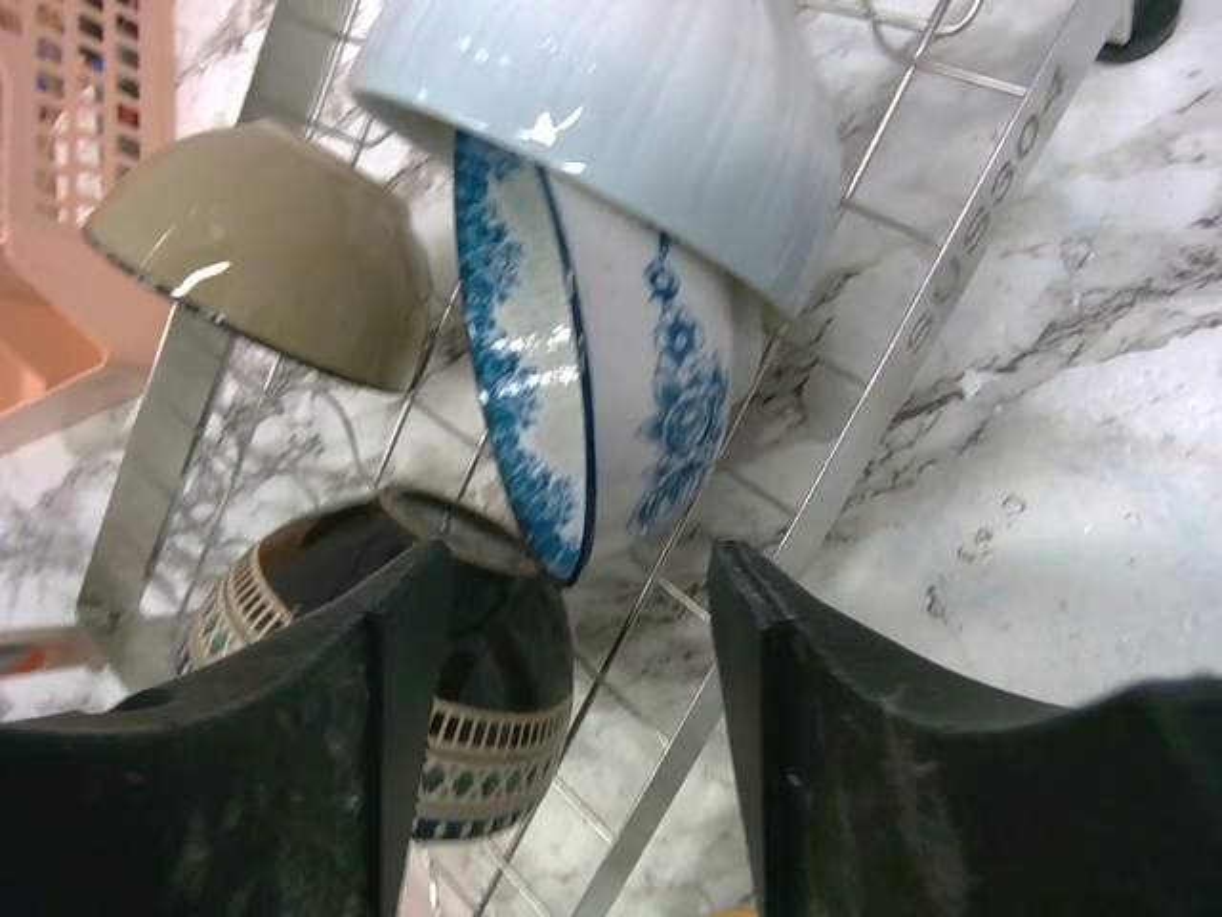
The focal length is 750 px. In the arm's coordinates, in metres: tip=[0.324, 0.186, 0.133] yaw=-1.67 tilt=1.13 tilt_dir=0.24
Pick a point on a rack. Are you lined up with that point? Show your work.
Rack: at (825, 344)
Where the gripper would land if lowered straight down: (587, 554)
Offset right in the image ≈ 0.015 m
Offset up in the image ≈ 0.068 m
Image right, in the arm's axes = (cos(yaw), sin(yaw)) = (cos(-1.67), sin(-1.67)) = (-0.099, -0.995)
Image up, in the arm's axes = (-sin(yaw), cos(yaw)) = (0.995, -0.099)
Move = offset right × image right + offset up × image up = 0.015 × (-0.099, -0.995) + 0.068 × (0.995, -0.099) = (0.066, -0.022) m
Goal = tip + move = (0.324, 0.186) + (0.066, -0.022) = (0.390, 0.164) m
Length of the move = √(0.066² + (-0.022)²) = 0.070 m
Lined up (within 0.02 m)? 0.070 ≥ 0.02, so no
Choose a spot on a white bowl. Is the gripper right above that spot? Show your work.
White bowl: at (684, 109)
Where the gripper would land if lowered straight down: (587, 554)
Offset right in the image ≈ 0.034 m
Offset up in the image ≈ 0.076 m
Image right, in the arm's axes = (cos(yaw), sin(yaw)) = (cos(-1.67), sin(-1.67)) = (-0.099, -0.995)
Image up, in the arm's axes = (-sin(yaw), cos(yaw)) = (0.995, -0.099)
Move = offset right × image right + offset up × image up = 0.034 × (-0.099, -0.995) + 0.076 × (0.995, -0.099) = (0.072, -0.041) m
Goal = tip + move = (0.324, 0.186) + (0.072, -0.041) = (0.396, 0.145) m
Length of the move = √(0.072² + (-0.041)²) = 0.083 m
Lined up (within 0.02 m)? 0.083 ≥ 0.02, so no
